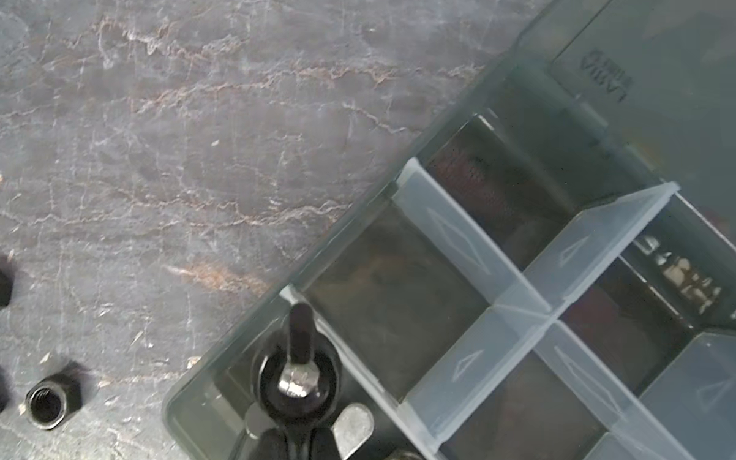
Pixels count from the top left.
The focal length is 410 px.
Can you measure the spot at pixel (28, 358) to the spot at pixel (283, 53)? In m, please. 0.199
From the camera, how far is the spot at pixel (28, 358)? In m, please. 0.183
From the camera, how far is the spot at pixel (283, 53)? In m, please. 0.219
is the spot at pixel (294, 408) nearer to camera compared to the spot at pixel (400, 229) Yep.
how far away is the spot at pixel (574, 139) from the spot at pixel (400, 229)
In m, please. 0.081
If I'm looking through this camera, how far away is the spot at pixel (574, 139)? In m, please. 0.192
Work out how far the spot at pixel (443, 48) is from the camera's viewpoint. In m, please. 0.230
